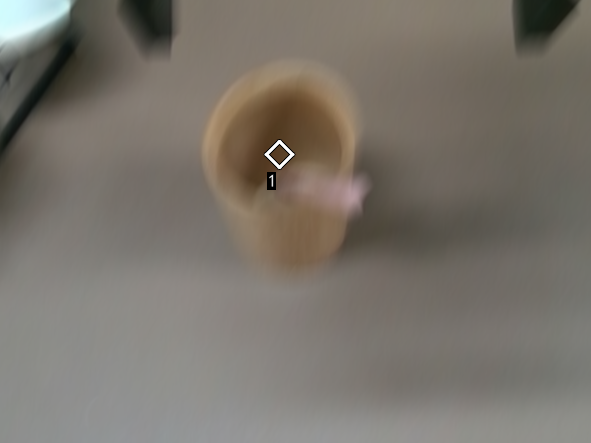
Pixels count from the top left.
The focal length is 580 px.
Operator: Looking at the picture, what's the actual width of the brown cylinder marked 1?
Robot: 8.0 cm.
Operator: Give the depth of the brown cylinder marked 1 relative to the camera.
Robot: 38.7 cm.
